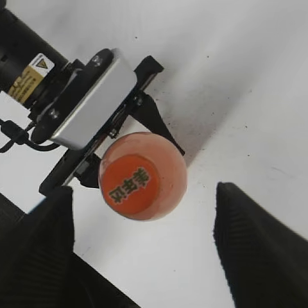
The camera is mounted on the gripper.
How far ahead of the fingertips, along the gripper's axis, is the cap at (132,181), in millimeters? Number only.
32
